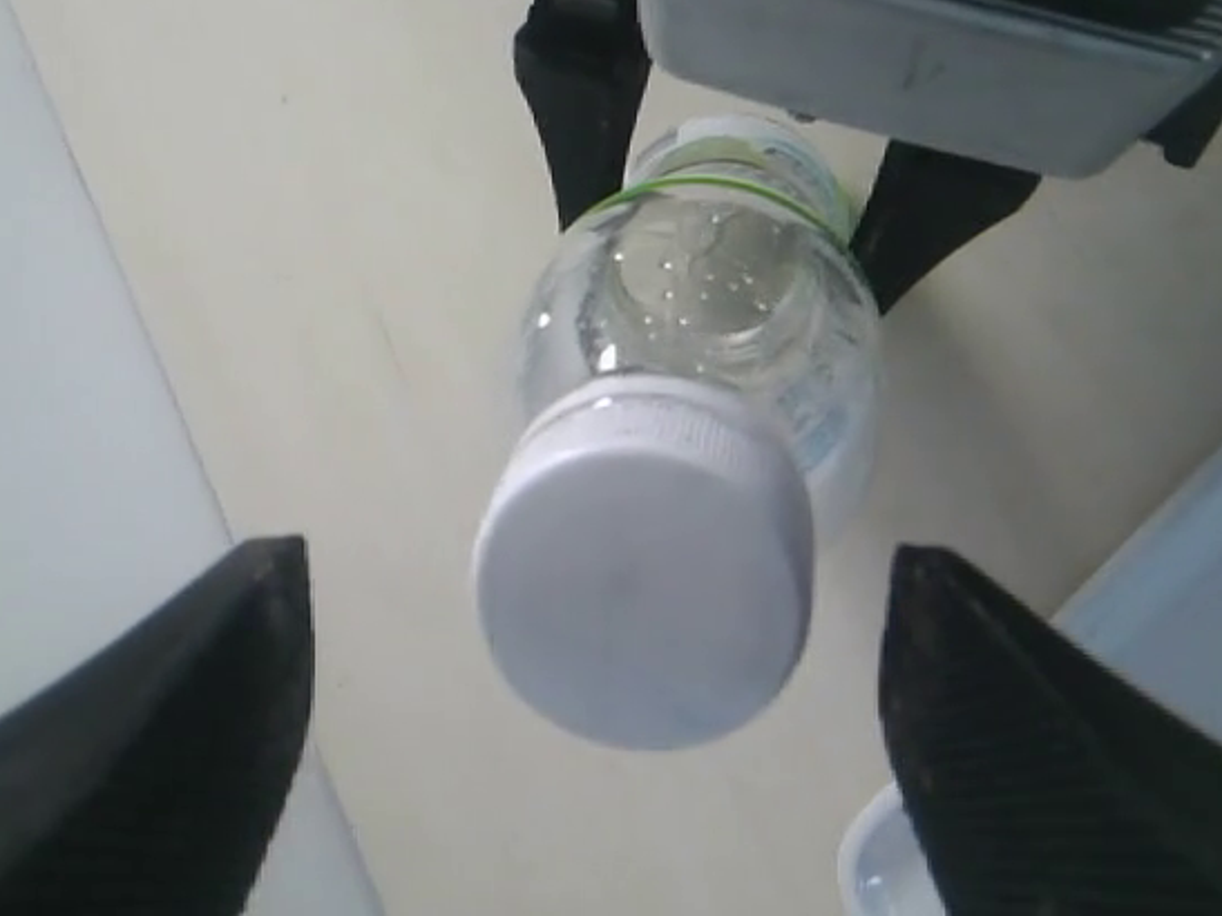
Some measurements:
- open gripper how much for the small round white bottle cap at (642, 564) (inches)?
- 1.4 in
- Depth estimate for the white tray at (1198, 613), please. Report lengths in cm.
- 28.6 cm
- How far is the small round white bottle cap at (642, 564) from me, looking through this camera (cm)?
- 11.5 cm
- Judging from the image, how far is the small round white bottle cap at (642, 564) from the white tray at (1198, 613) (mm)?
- 233 mm
